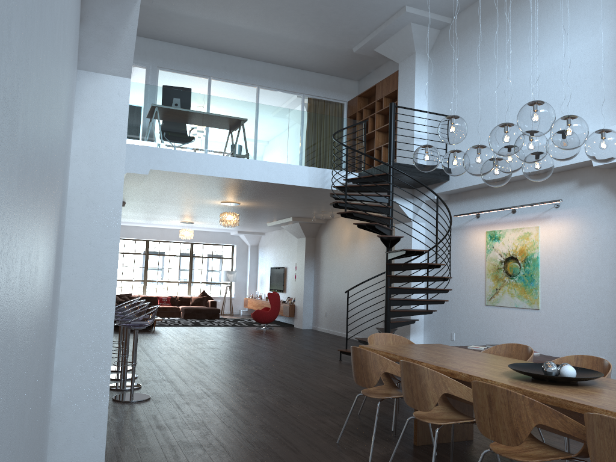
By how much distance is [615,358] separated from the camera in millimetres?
6534

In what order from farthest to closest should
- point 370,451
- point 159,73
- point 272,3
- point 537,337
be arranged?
point 159,73
point 272,3
point 537,337
point 370,451

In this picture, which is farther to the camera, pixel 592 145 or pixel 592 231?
pixel 592 231

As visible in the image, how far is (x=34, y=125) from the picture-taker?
0.87 metres

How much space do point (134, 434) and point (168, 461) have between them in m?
0.79

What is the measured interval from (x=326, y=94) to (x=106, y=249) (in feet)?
34.5

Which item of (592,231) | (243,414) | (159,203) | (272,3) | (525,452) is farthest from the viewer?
(159,203)

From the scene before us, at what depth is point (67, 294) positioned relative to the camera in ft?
9.91

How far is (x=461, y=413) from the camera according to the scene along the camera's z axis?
12.7 feet

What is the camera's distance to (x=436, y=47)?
10389mm

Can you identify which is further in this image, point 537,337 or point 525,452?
point 537,337

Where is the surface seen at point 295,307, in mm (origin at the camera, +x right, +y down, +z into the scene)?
(-353, 2196, 15277)

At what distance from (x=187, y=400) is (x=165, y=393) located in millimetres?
450

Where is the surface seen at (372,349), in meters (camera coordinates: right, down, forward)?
(0.60, 1.10, 4.94)

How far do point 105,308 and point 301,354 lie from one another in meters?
7.04

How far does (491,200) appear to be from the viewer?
869 centimetres

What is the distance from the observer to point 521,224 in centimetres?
807

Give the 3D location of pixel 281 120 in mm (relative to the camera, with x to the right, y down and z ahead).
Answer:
(-468, -1939, 9320)

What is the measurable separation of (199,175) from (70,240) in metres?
5.73

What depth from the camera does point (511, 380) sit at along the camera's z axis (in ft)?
11.6

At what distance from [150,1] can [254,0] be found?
6.18ft

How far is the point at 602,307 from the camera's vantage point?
674 centimetres

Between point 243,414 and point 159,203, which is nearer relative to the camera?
point 243,414
